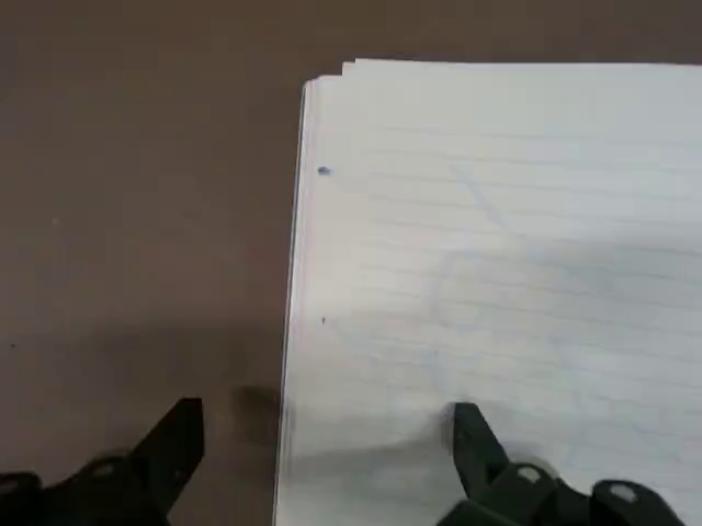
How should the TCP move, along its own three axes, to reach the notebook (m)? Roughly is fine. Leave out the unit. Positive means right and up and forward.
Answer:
(0.06, 0.06, -0.01)
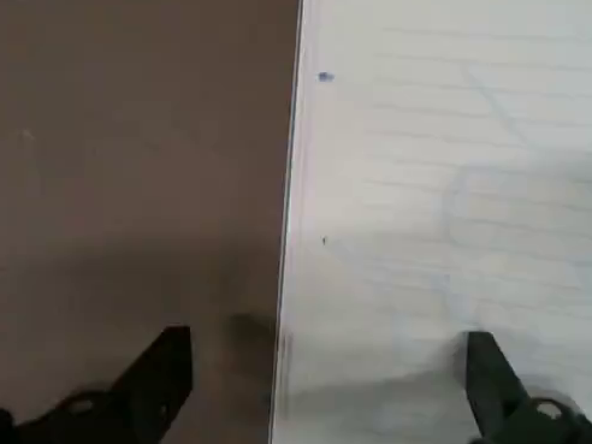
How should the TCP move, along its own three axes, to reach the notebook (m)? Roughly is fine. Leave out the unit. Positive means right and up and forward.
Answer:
(0.06, 0.06, -0.01)
